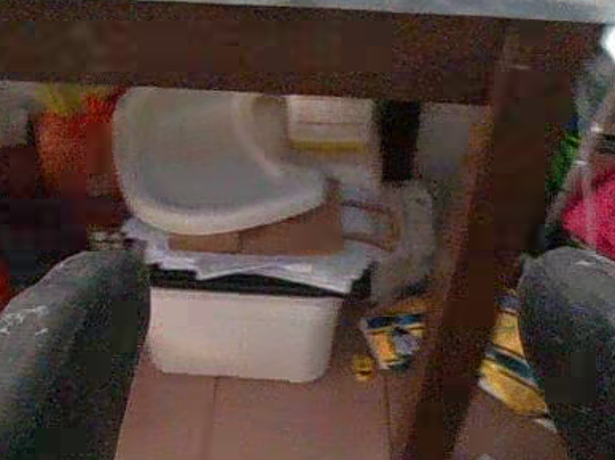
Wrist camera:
<question>The surface at column 260, row 389 — depth, in centimeters? Roughly is fine. Reply in plain English.</question>
<answer>103 centimeters or so.</answer>
<question>From where the camera sits, does the surface at column 137, row 66 lie nearer than the surface at column 129, row 121?</question>
<answer>Yes.</answer>
<question>Find the real distance, not the image one, between the surface at column 590, row 37 and the surface at column 260, row 389. Give it in centimeters. Roughly is fine. Reply in plain English.</question>
<answer>They're about 74 centimeters apart.</answer>
<question>How much distance separates the camera from the surface at column 78, row 69, in centimeters? Roughly is fine. Reply in plain English.</question>
<answer>Maybe 50 centimeters.</answer>
<question>Depth estimate for the surface at column 609, row 311, please. Give it in centimeters. Roughly is fine. Reply in plain English.</question>
<answer>That's 8 centimeters.</answer>
<question>Need depth of the surface at column 590, row 37 from the camera. Give it in centimeters. Roughly is fine. Reply in plain English.</question>
<answer>The depth is 46 centimeters.</answer>
